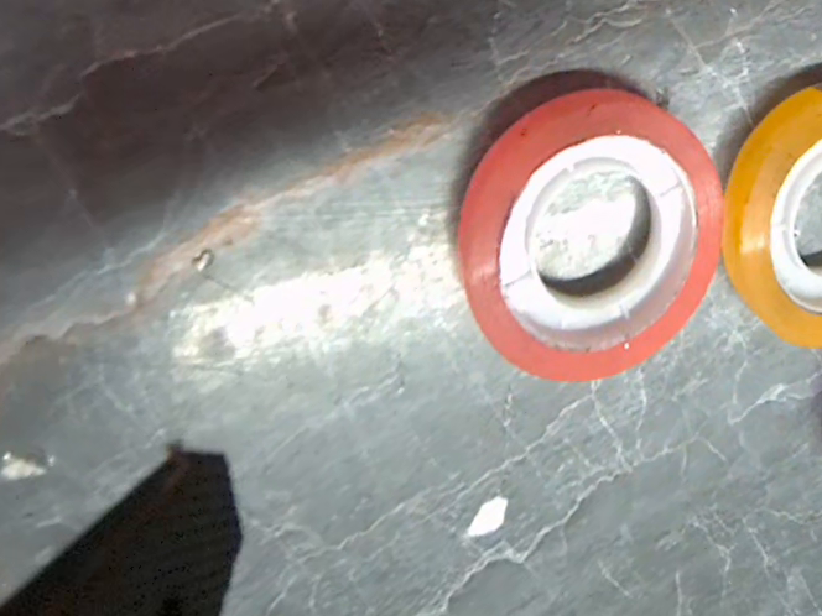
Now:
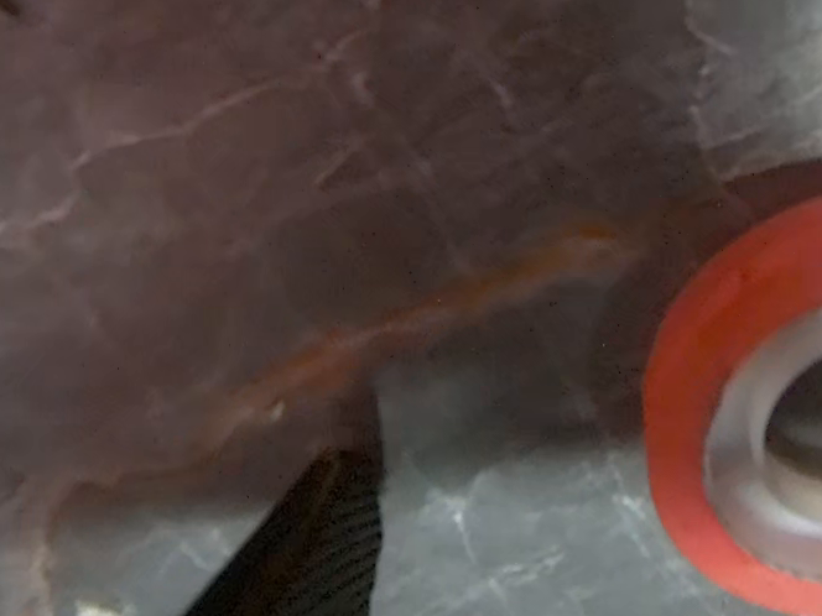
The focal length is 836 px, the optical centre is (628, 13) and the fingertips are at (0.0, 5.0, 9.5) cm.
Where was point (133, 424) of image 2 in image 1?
[87, 281]
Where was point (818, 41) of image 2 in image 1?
[559, 0]
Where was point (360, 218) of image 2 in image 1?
[280, 111]
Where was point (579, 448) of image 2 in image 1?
[414, 282]
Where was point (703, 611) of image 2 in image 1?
[494, 416]
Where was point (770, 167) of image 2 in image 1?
[534, 76]
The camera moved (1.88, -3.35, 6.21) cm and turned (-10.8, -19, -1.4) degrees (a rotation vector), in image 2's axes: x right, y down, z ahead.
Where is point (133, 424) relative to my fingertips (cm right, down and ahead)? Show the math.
In image 1: (87, 281)
Lens distortion: small
Corrected for the turn = (87, 281) rotated by (10.8, 19, 1.4) degrees = (430, 83)
Parallax in y = 83 - 424 = -341 px
Pixels from centre = 83 - 13 = 70 px
Depth = (focal length · move down - pixels from centre · move ahead) / parallax = (836 · (-3.35) - 70 · 6.21) / (-341) = (-2800.6 - 434.7) / (-341) = -3235.3 / (-341) = 9.5 cm
Right of the camera ≈ -5.7 cm
Down from the camera ≈ 4.4 cm
From the fingertips = (right, down, depth) - fingertips = (-5.7, 4.4, 9.5) - (0.0, 5.0, 9.5) = (-5.7, -0.6, 0.0) cm
If I closed now, would that point be between the fingertips? no
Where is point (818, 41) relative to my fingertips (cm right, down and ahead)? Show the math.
In image 1: (559, 0)
Lens distortion: small
Corrected for the turn = (559, 0) rotated by (10.8, 19, 1.4) degrees = (846, -162)
Parallax in y = -162 - 41 = -203 px
Pixels from centre = -162 - 13 = -175 px
Depth = (focal length · move down - pixels from centre · move ahead) / parallax = (836 · (-3.35) - (-175) · 6.21) / (-203) = (-2800.6 - (-1086.75)) / (-203) = -1713.85 / (-203) = 8.4 cm
Right of the camera = (x - centre x) · depth / focal length = (818 - 628) · 8.4 / 836 = 1.9 cm
Down from the camera = (y - centre y) · depth / focal length = (41 - 13) · 8.4 / 836 = 0.3 cm
From the fingertips = (right, down, depth) - fingertips = (1.9, 0.3, 8.4) - (0.0, 5.0, 9.5) = (1.9, -4.7, -1.1) cm
If I closed now, would that point be between the fingertips? no
